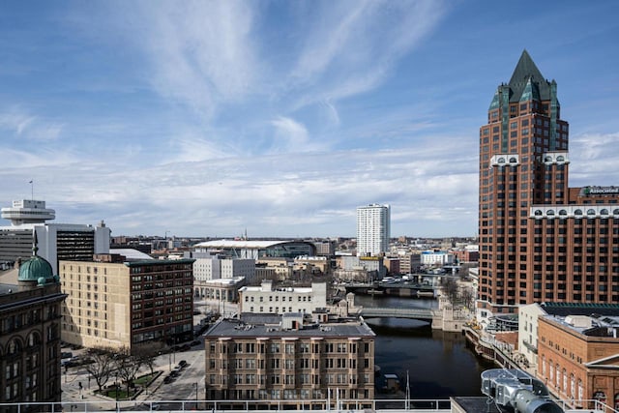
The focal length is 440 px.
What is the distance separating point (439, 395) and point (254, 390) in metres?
34.0

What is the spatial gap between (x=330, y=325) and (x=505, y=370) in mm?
53276

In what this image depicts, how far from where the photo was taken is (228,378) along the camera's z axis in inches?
2586

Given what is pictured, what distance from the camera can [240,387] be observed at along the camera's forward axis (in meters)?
66.0

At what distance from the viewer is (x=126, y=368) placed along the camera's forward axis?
76.9m

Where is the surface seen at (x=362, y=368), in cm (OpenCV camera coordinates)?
(796, 2440, 6619)

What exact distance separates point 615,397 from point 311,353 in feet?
128

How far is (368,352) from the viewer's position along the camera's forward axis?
66250mm

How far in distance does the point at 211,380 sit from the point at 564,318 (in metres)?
57.1

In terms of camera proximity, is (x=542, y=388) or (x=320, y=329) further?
(x=320, y=329)

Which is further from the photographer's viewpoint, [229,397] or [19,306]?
[229,397]

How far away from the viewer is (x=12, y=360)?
151 feet

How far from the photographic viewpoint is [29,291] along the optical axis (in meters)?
50.0

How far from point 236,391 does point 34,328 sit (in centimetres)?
2928

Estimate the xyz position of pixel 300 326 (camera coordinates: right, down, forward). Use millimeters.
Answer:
(-1469, 19180, 70062)

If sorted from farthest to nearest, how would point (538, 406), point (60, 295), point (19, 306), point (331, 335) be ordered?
point (331, 335) → point (60, 295) → point (19, 306) → point (538, 406)

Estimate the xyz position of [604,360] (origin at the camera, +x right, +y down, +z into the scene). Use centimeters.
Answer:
(3651, 1900, 5412)

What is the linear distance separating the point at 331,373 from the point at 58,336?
1477 inches

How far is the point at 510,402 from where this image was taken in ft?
64.6

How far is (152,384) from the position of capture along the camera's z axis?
79.6 m

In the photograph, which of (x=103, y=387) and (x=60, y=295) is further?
(x=103, y=387)

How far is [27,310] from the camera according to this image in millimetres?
49469

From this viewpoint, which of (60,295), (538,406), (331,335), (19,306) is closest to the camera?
(538,406)
